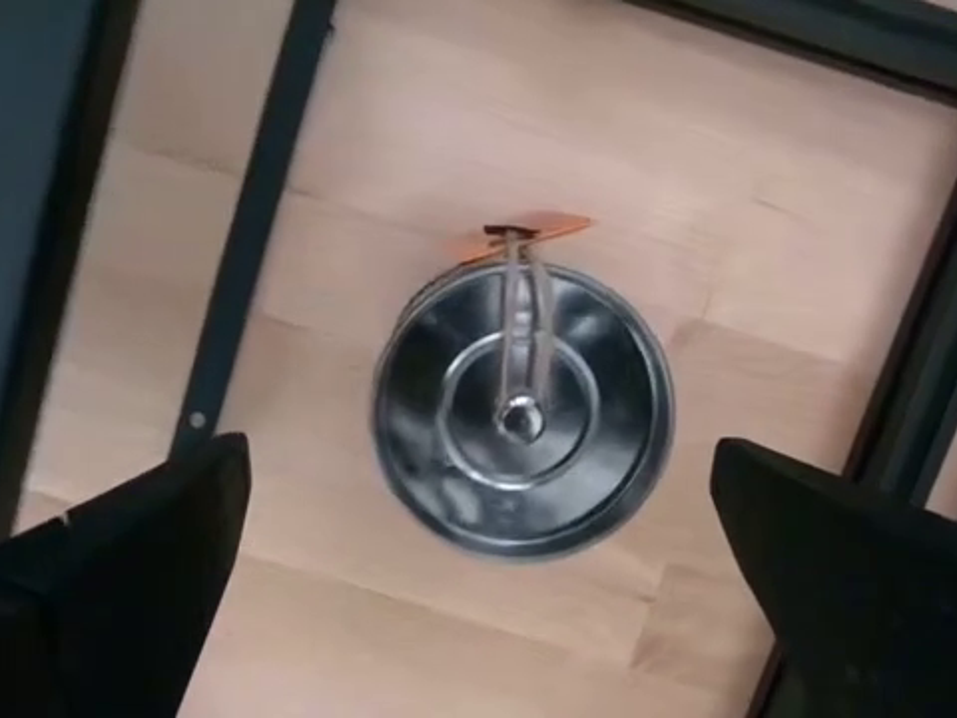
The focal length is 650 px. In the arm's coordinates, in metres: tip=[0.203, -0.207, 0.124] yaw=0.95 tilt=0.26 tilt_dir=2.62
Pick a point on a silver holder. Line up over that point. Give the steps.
Silver holder: at (523, 415)
Going straight down, the gripper lands at: (475, 409)
Gap right in the picture ≈ 0.012 m
Gap up in the picture ≈ -0.001 m
Picture right, in the arm's axes = (cos(yaw), sin(yaw)) = (cos(0.95), sin(0.95)) = (0.582, 0.813)
Picture up, in the arm's axes = (-sin(yaw), cos(yaw)) = (-0.813, 0.582)
Move = gap right × picture right + gap up × picture up = 0.012 × (0.582, 0.813) + (-0.001) × (-0.813, 0.582) = (0.008, 0.009) m
Target = tip + move = (0.203, -0.207) + (0.008, 0.009) = (0.211, -0.198) m
Distance to move = √(0.008² + 0.009²) = 0.012 m
Already lined up (within 0.02 m)? 0.012 < 0.02, so yes
